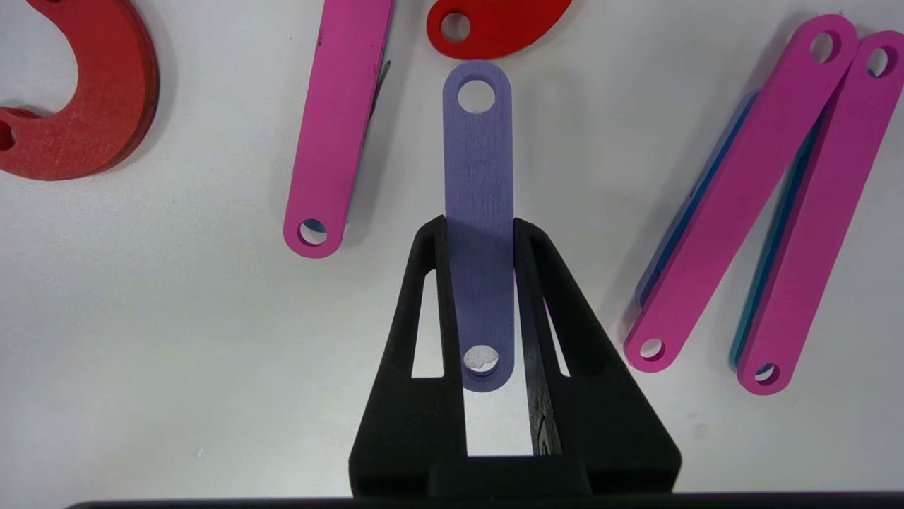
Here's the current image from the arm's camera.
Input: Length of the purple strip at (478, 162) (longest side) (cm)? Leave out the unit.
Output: 9.0
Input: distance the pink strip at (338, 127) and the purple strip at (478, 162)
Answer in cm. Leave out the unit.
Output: 5.3
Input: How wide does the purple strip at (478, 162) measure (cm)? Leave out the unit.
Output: 1.8
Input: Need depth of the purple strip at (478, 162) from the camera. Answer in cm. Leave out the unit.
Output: 12.0
